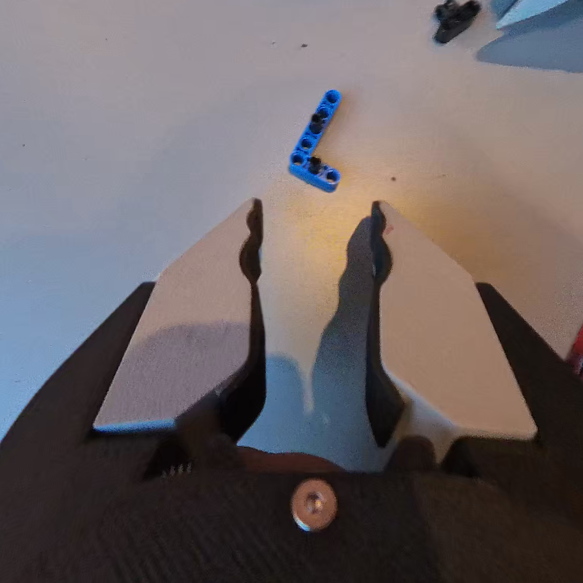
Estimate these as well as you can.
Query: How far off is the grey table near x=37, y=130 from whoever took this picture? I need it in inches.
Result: 6.5 in.
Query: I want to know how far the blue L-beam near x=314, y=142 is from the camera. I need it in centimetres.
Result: 15.5 cm.
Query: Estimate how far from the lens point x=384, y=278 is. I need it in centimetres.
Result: 9.9 cm.
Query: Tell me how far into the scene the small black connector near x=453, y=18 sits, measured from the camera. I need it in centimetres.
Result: 15.4 cm.
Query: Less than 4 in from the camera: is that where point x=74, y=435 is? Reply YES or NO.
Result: YES.
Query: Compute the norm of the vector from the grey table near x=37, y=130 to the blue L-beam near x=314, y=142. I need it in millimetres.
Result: 120 mm.
